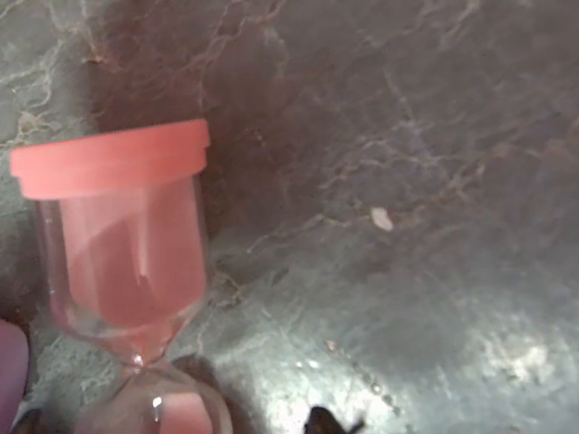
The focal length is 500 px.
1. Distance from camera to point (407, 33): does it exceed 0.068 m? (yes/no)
Yes
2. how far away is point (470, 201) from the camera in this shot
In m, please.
Around 0.126 m
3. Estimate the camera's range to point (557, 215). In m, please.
Around 0.126 m
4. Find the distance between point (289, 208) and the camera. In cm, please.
Around 12.8 cm
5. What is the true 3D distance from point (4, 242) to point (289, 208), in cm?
Around 8.4 cm
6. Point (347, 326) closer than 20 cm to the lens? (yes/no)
Yes
